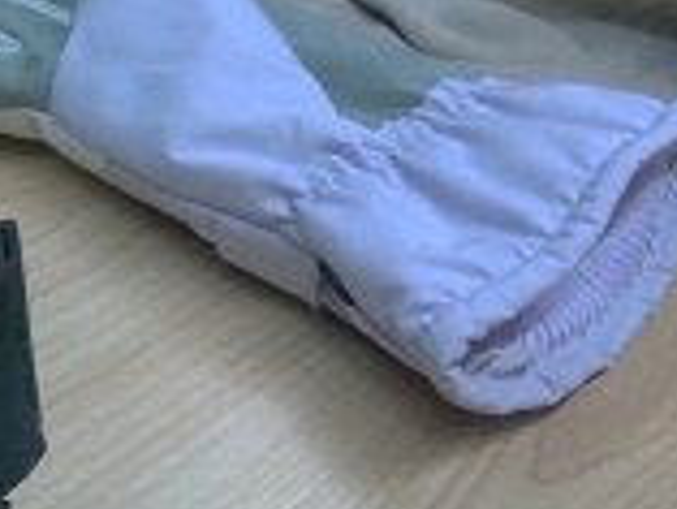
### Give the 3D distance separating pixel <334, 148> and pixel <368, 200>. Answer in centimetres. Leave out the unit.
1.9

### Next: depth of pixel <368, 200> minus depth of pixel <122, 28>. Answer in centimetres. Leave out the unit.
-4.5

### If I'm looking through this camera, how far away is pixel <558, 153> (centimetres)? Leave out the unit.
19.6

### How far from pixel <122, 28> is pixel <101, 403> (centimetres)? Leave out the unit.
9.9

